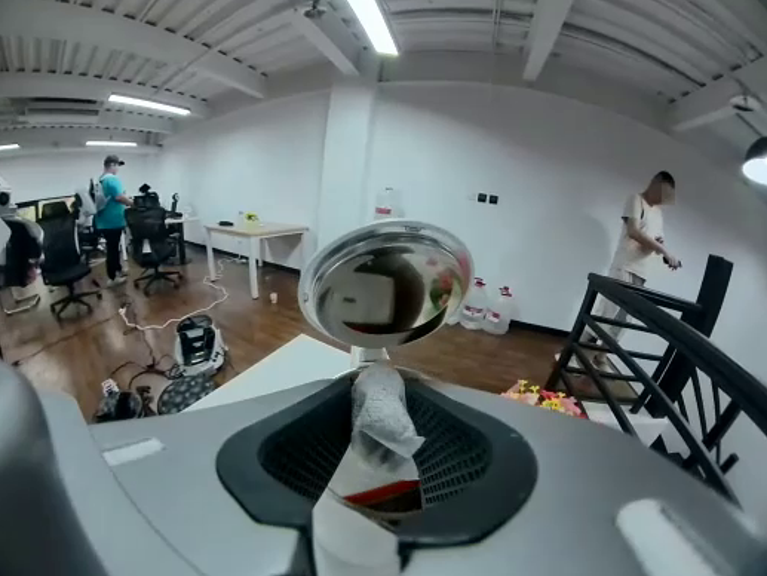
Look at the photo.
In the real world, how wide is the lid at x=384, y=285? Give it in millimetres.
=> About 120 millimeters
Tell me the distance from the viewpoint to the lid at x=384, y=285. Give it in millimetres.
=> About 151 millimeters
